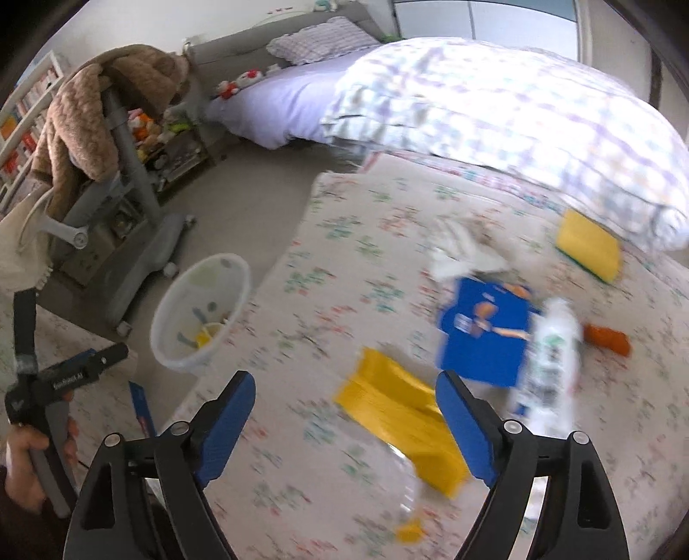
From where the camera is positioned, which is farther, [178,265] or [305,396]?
[178,265]

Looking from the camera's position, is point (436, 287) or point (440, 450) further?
point (436, 287)

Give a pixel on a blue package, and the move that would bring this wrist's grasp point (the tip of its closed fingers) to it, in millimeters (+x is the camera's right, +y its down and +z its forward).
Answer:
[484,334], offset (109, -12, 63)

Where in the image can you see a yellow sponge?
[588, 245]

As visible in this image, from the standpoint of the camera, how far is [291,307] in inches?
10.59

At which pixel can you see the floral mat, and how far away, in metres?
(344, 258), 0.287 metres

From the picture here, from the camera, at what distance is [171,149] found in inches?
47.62

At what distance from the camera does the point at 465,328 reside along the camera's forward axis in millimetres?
199

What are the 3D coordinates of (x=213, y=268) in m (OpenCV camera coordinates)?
(-0.211, -0.056, 0.382)

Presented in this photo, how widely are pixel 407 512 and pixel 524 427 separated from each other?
0.480 ft

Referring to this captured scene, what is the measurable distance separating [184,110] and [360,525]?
178.3cm

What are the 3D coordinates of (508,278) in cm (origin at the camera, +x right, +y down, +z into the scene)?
(16.3, -2.5, 23.2)

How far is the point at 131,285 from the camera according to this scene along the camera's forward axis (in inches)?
30.54

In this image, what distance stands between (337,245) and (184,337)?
0.300 meters

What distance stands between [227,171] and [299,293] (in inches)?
53.54

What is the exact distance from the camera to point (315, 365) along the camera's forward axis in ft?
0.760

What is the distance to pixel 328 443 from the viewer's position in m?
0.193

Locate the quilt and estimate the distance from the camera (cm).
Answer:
(516, 108), 21.7 cm

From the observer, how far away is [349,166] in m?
0.948

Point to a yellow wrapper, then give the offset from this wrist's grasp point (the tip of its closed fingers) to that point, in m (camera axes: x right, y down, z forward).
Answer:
[401,418], offset (0.038, 0.045, 0.045)

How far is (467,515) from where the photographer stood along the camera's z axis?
0.452 feet

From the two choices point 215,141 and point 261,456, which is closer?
point 261,456
